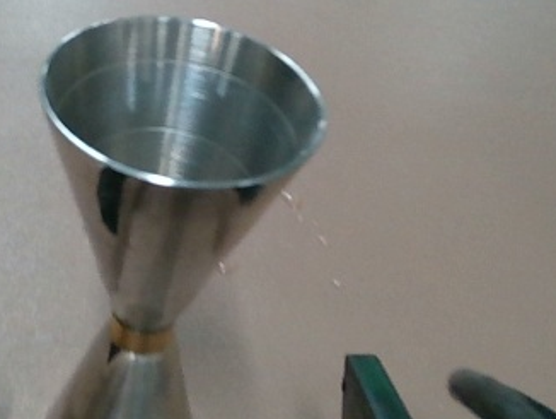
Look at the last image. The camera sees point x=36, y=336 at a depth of 20cm.
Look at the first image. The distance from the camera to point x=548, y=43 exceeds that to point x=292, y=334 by 23cm.
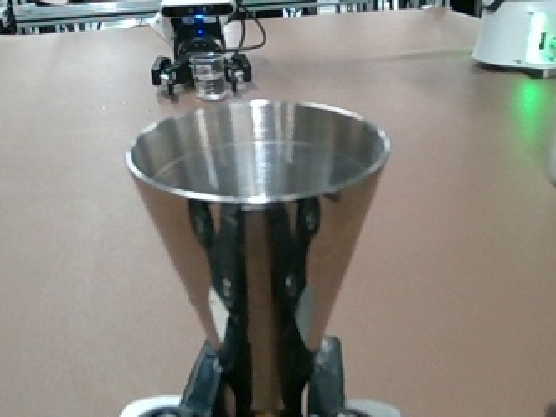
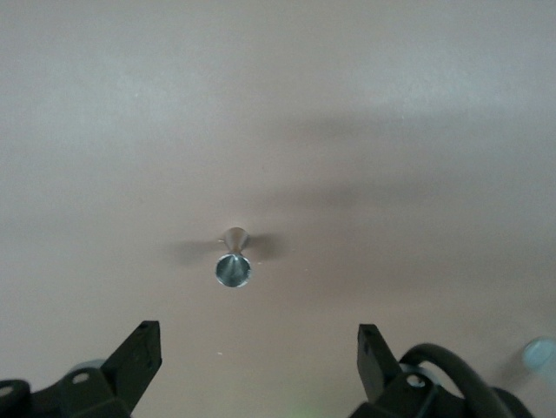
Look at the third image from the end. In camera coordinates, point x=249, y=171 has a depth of 13cm.
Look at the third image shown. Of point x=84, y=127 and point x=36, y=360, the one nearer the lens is point x=84, y=127.
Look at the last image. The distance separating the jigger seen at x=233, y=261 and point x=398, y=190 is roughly 30cm.
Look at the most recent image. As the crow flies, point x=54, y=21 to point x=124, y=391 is 52cm.
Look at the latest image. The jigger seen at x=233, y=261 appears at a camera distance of 45cm.
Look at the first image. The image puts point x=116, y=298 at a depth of 13cm.
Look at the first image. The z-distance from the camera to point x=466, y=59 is 41cm.
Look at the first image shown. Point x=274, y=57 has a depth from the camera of 12cm.
